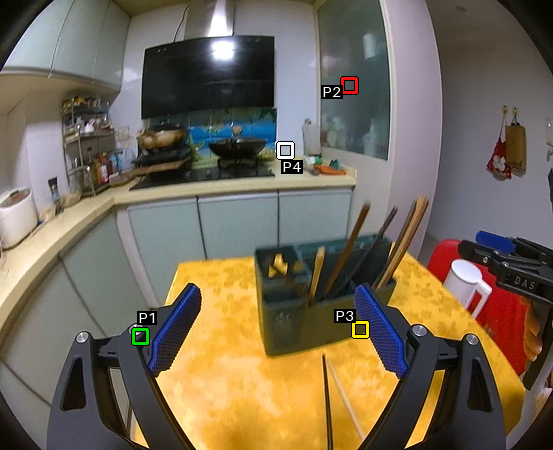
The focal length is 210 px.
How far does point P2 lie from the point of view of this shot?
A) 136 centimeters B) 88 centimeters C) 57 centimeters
B) 88 centimeters
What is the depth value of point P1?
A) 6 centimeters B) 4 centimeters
A) 6 centimeters
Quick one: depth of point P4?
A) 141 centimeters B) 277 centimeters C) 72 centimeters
A) 141 centimeters
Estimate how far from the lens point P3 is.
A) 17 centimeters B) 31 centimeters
B) 31 centimeters
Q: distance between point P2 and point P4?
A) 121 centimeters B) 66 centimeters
B) 66 centimeters
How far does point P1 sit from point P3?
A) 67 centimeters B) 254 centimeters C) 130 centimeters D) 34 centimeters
D) 34 centimeters
